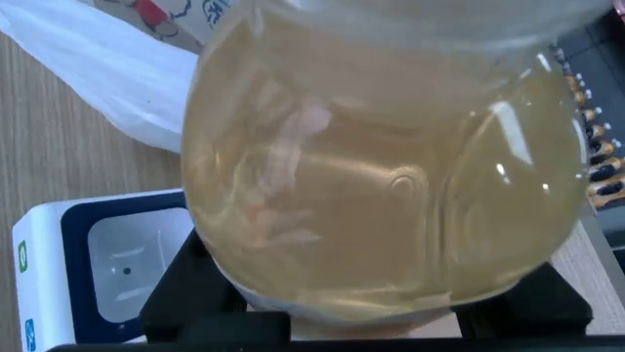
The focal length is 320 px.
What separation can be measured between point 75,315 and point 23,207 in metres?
0.100

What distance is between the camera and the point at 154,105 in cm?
21.9

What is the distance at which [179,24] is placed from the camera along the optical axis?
339 millimetres

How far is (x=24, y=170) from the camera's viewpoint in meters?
0.225

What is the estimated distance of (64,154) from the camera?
9.67 inches

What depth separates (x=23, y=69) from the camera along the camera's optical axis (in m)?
0.247

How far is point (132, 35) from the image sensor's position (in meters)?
0.197

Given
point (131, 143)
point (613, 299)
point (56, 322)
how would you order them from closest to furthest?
point (56, 322)
point (613, 299)
point (131, 143)

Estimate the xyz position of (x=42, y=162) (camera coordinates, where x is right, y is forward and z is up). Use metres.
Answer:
(-0.197, 0.234, 0.008)

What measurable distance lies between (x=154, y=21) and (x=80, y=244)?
256 millimetres

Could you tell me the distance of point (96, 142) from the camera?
0.264m

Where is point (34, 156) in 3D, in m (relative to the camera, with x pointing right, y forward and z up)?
(-0.201, 0.232, 0.012)

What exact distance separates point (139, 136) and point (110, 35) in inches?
3.39

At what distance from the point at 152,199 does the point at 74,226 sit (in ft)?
0.149

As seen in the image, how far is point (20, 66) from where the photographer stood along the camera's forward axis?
0.247m

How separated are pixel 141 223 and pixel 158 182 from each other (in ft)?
0.281

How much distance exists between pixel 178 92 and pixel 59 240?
0.363 feet

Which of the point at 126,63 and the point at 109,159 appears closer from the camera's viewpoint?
the point at 126,63

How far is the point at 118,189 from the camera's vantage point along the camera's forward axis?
0.860 ft

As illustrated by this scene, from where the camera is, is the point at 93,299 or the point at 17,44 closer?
the point at 93,299

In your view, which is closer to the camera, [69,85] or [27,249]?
[27,249]

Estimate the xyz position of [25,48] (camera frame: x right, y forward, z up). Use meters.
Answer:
(-0.219, 0.246, 0.096)

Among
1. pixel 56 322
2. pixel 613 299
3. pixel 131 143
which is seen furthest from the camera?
pixel 131 143
